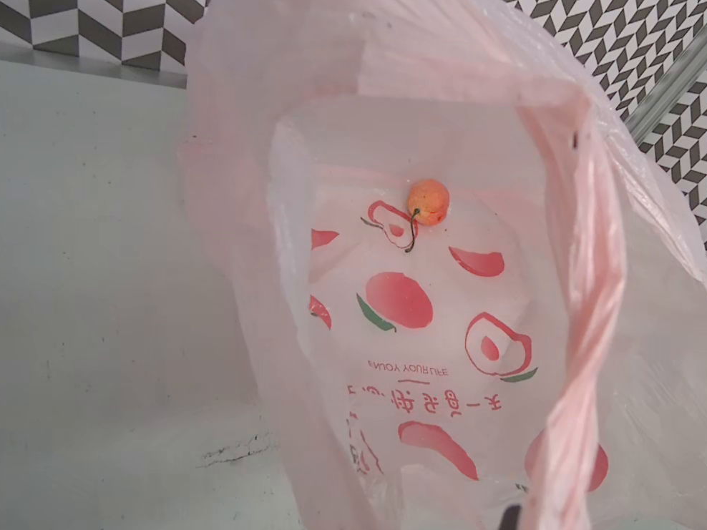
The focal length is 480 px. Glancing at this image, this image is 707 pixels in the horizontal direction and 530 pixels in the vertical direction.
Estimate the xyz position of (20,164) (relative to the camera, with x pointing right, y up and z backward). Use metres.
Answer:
(-0.190, 0.058, -0.370)

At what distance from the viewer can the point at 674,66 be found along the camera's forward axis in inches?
23.51

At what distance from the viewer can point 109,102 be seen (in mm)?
416

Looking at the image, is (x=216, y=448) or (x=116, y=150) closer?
(x=216, y=448)

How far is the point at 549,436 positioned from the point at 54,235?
0.341 meters

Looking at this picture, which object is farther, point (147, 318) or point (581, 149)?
point (147, 318)

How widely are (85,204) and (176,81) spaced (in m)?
0.145

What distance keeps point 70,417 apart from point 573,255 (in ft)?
0.935

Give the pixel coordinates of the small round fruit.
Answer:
(430, 202)

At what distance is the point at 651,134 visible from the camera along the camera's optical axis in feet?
2.194

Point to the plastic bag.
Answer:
(671, 309)

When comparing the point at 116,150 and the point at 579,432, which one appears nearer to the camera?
the point at 579,432

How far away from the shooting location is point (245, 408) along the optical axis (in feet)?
1.057

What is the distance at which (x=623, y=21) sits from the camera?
51.5cm

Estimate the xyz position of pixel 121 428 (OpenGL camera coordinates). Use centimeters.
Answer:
(-11.2, -7.9, -30.1)

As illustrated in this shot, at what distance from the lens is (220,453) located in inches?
11.99

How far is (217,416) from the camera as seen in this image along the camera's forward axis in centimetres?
31.5

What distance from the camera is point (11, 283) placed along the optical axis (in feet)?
1.080

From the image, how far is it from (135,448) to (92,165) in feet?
0.600
